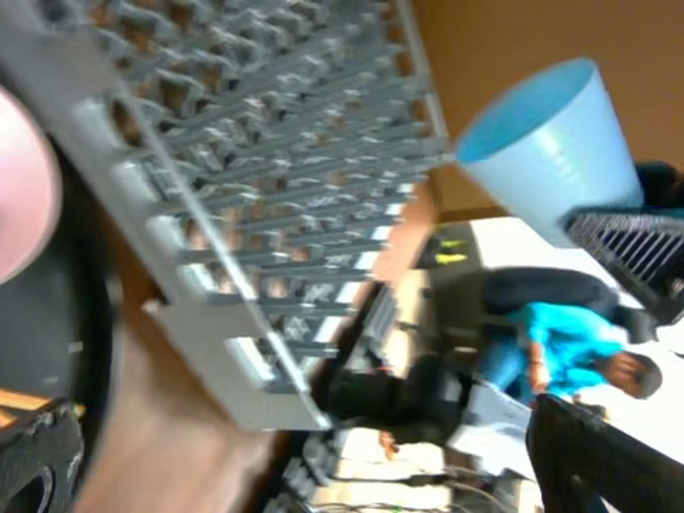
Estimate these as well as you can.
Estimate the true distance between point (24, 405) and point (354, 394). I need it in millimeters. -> Just about 345mm.
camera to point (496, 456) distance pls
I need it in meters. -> Depth: 0.46m.
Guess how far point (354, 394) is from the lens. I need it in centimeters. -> Somewhere near 53cm.
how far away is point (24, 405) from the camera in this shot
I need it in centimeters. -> It's roughly 26cm from the lens.
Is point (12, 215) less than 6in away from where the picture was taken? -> no
